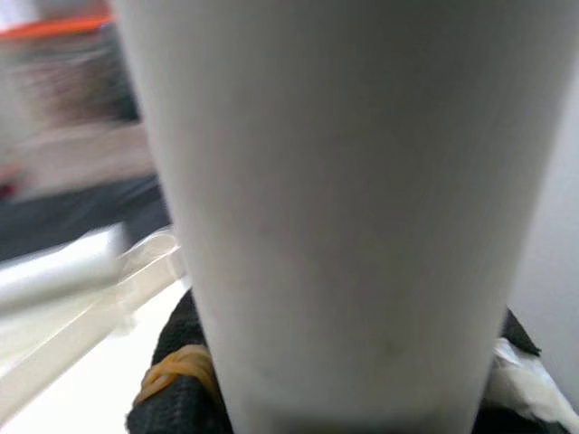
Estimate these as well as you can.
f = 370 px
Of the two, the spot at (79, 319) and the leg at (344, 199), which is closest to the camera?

leg at (344, 199)

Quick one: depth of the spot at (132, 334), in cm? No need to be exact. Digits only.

31

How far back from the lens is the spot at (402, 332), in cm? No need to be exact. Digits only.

5

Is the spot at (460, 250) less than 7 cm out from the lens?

Yes

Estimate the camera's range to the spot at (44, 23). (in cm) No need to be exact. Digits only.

91

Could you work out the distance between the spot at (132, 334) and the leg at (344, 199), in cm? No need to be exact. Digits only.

31

